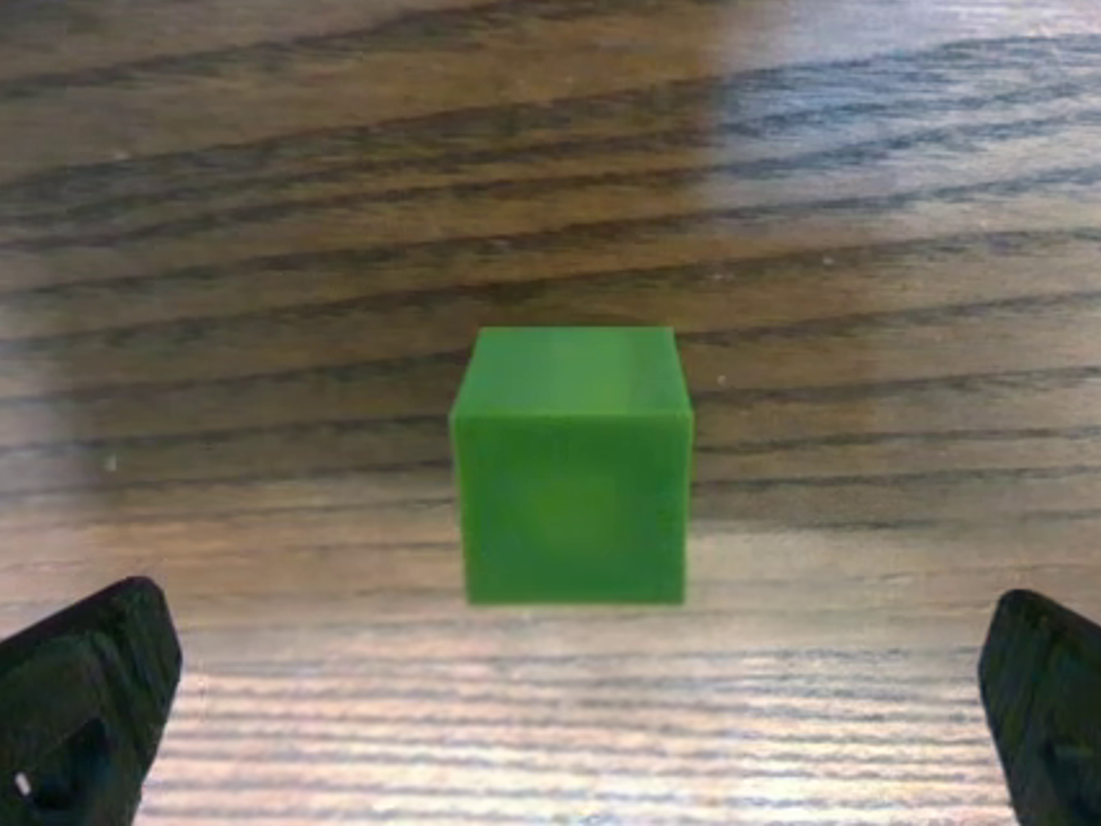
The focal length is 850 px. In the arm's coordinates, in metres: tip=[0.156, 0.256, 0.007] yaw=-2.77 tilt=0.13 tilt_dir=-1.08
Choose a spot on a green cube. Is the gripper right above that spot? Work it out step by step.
Green cube: at (572, 500)
Where the gripper would land: (582, 513)
Error right in the image ≈ 0.000 m
Error up in the image ≈ 0.018 m
Image right, in the arm's axes = (cos(yaw), sin(yaw)) = (cos(-2.77), sin(-2.77)) = (-0.932, -0.363)
Image up, in the arm's axes = (-sin(yaw), cos(yaw)) = (0.363, -0.932)
Move = error right × image right + error up × image up = 0.000 × (-0.932, -0.363) + 0.018 × (0.363, -0.932) = (0.007, -0.017) m
New position = tip + move = (0.156, 0.256) + (0.007, -0.017) = (0.163, 0.239) m
Length of the move = √(0.007² + (-0.017)²) = 0.018 m
Lined up (within 0.02 m)? 0.018 < 0.02, so yes
